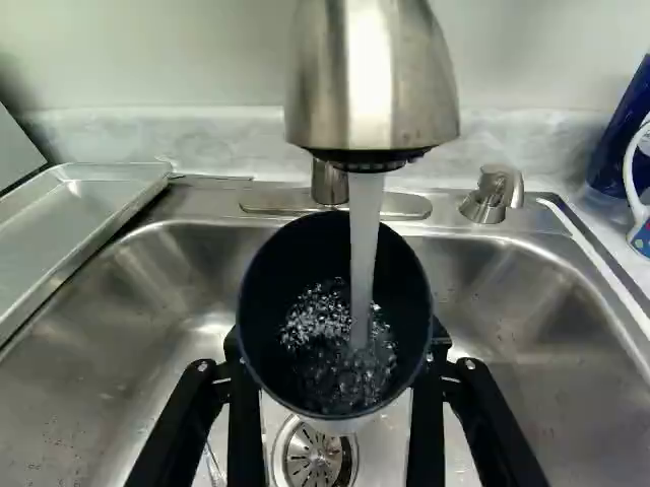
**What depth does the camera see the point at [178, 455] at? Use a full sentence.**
The point at [178, 455] is at a depth of 87mm.

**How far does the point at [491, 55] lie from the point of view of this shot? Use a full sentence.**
In camera coordinates, the point at [491, 55] has a depth of 286mm.

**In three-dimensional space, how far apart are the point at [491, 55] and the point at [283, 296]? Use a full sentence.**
The distance from the point at [491, 55] to the point at [283, 296] is 372mm.

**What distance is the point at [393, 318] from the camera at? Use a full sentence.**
The camera depth at the point at [393, 318] is 143mm.

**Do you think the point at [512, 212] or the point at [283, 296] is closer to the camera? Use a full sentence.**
Comparing the point at [512, 212] with the point at [283, 296], the nearer to the camera is the point at [283, 296].

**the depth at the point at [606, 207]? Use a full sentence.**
Along the camera's viewing axis, the point at [606, 207] is 298mm out.

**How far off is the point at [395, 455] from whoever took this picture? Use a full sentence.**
The range from the camera to the point at [395, 455] is 311mm.

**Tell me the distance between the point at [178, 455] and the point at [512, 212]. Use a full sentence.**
The distance separating the point at [178, 455] and the point at [512, 212] is roughly 383mm.

